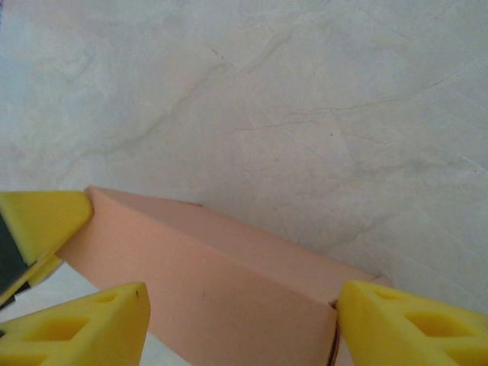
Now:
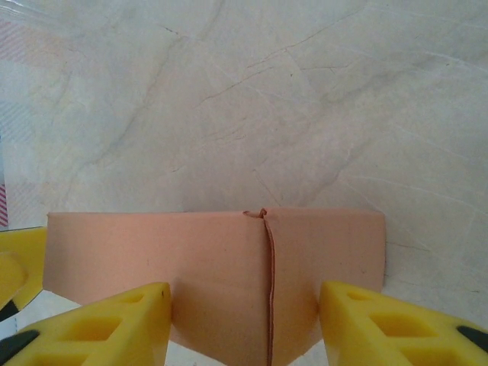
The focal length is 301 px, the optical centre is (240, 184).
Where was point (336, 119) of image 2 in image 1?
[365, 187]
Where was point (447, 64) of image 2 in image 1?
[475, 171]
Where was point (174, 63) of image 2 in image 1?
[214, 85]
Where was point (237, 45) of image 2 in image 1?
[283, 90]
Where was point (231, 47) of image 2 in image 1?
[276, 90]
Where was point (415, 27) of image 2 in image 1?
[453, 130]
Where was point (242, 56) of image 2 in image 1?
[286, 101]
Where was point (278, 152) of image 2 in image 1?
[303, 200]
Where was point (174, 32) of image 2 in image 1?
[219, 55]
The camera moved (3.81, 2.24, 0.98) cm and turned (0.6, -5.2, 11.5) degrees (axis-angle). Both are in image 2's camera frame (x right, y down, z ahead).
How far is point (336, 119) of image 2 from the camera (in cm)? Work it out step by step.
In image 1: (365, 187)
Lens distortion: small
Without the rotation = (365, 187) rotated by (-0.6, 5.2, -11.5) degrees = (396, 161)
Disparity in x = 396 − 336 = 60 px
Pixels from centre = 396 − 240 = 156 px
Depth = (focal length × move right − pixels from centre × move ahead) / disparity = (301 × 3.81 − 156 × 0.98) / 60 = (1146.81 − 152.88) / 60 = 993.93 / 60 = 16.6 cm
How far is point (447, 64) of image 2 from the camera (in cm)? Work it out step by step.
In image 1: (475, 171)
Lens distortion: small
Without the rotation = (475, 171) rotated by (-0.6, 5.2, -11.5) degrees = (514, 120)
Disparity in x = 514 − 447 = 67 px
Pixels from centre = 514 − 240 = 274 px
Depth = (focal length × move right − pixels from centre × move ahead) / disparity = (301 × 3.81 − 274 × 0.98) / 67 = (1146.81 − 268.52) / 67 = 878.29 / 67 = 13.1 cm
